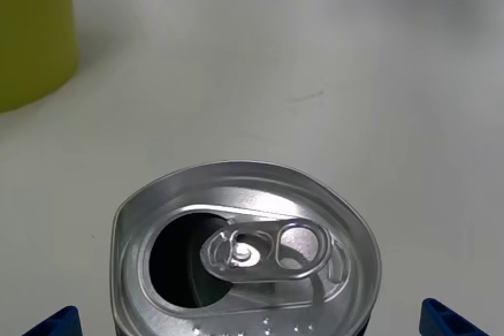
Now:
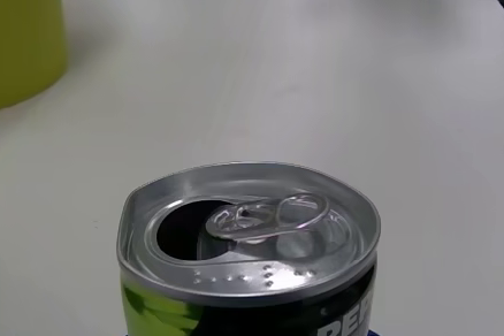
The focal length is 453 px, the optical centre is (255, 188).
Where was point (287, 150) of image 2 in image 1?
[307, 159]
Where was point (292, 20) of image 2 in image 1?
[316, 21]
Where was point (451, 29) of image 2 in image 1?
[487, 31]
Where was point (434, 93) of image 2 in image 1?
[470, 99]
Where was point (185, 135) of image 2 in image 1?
[197, 141]
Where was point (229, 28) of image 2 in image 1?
[248, 29]
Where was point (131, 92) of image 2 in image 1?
[142, 95]
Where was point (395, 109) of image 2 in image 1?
[427, 116]
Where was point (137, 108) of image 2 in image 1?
[147, 112]
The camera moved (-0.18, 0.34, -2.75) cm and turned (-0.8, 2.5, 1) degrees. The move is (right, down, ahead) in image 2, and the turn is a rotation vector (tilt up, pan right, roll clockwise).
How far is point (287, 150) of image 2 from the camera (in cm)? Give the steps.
In image 1: (307, 159)
Lens distortion: small
Corrected for the turn = (307, 159) rotated by (0.8, -2.5, -1) degrees = (287, 152)
Disparity in y = 152 − 150 = 2 px, too small to triangulate
Estimated depth ≈ 31.2 cm
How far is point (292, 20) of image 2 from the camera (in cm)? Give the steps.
In image 1: (316, 21)
Lens distortion: small
Corrected for the turn = (316, 21) rotated by (0.8, -2.5, -1) degrees = (293, 14)
Disparity in y = 14 − 20 = -6 px, too small to triangulate
Estimated depth ≈ 48.9 cm
